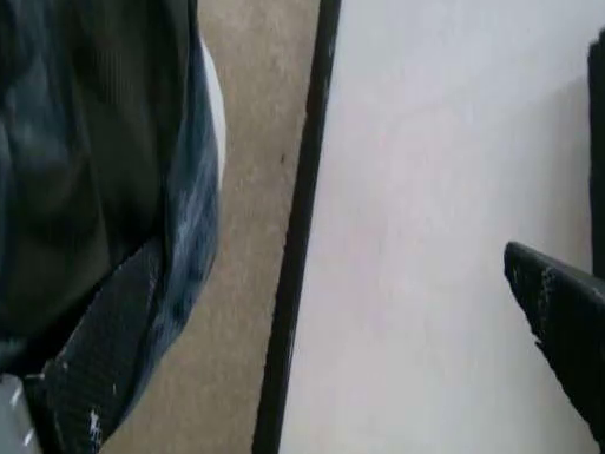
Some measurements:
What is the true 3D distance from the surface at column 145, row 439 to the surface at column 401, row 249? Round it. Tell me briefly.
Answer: Roughly 34 centimetres in a straight line.
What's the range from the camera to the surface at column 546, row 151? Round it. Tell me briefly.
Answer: Estimated at 33 centimetres.
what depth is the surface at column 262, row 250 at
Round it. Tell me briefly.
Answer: I'd say 58 centimetres.
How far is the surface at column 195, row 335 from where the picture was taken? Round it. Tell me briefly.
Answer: It's 50 centimetres away.
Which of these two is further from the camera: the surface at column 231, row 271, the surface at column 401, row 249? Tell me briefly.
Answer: The surface at column 231, row 271 is further.
